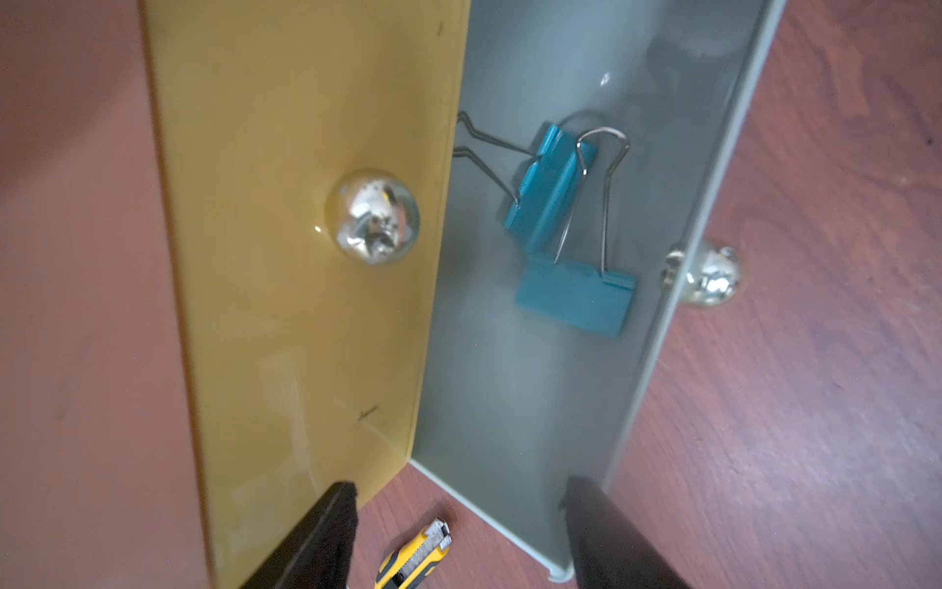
Query: To point the jaws dead-on at the teal folded-metal binder clip at [541, 203], how much should they move horizontally and vertically in the gripper's own frame, in centimetres?
Result: Right 4.4 cm / up 4.9 cm
Query: Give me the depth of the teal folded-metal binder clip at [541, 203]. Use centimetres.
Result: 19.0 cm
